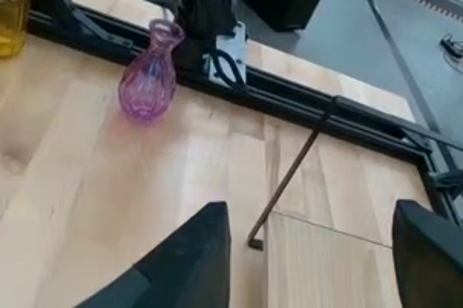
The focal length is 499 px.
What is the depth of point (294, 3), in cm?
298.5
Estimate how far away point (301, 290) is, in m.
0.407
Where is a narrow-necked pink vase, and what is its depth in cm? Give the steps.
Pixel: (151, 77)
Edges: (136, 121), (170, 21)
Size in pixels = sqrt((170 - 136)^2 + (121 - 21)^2) = 106 px
Physical size ≈ 11.5 cm
Depth = focal length * physical size / size in pixels = 499 * 11.5 / 106 = 54.1 cm
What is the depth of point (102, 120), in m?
0.534
